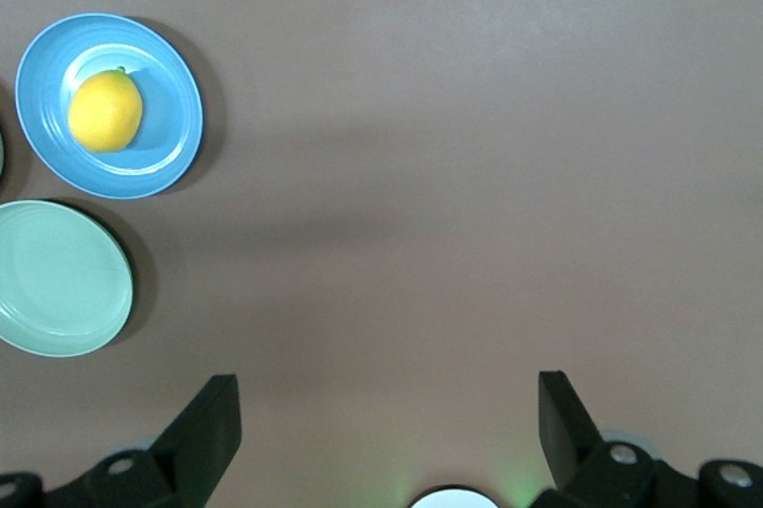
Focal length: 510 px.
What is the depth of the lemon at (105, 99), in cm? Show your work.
Actual size ~ 8.1 cm
Endpoints: (105, 71), (105, 152)
Size in the image = 152 - 71 = 81 px
Depth = focal length * actual size / size in the image = 510 * 8.1 / 81 = 51.0 cm
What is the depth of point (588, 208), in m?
0.585
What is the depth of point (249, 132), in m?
0.572
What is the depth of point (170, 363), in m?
0.637
